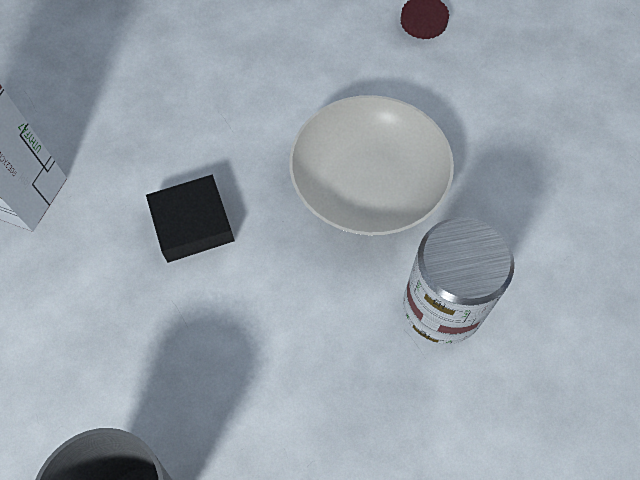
### I'm trying to figure out if the box at 189,218 or the can at 457,279 is closer to the camera. Which? Tell me briefly.
The can, I think.

### Give me the range from the camera to the cap at 424,18. Tell me briefly.
I'd say 71.9 centimeters.

### Give the depth of the bowl at 371,165 relative to the camera. Tell me briefly.
64.6 centimeters.

### Point 492,319: more than 30 centimeters from the lens or not? (yes/no)
Yes.

### Between point 389,379 and point 41,121, which is nearer the lens? Tell me briefly.
Point 389,379 is in front.

